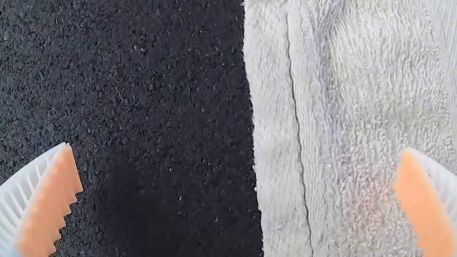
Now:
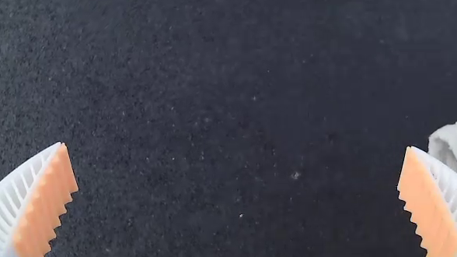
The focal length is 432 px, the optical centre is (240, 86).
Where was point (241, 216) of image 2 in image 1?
out of view
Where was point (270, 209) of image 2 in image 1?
out of view
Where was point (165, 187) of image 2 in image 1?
out of view
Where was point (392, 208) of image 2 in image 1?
out of view
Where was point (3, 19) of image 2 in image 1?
out of view
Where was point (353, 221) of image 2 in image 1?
out of view
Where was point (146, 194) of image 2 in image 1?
out of view
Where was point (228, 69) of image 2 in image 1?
out of view
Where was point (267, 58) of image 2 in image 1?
out of view
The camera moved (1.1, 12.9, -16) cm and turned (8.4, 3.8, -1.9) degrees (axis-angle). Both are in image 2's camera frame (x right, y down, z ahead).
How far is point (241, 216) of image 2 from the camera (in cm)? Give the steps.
In image 1: out of view, so can't triangulate
Estimated depth ≈ 21.0 cm
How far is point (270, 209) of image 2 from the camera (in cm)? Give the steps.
In image 1: out of view, so can't triangulate
Estimated depth ≈ 21.2 cm
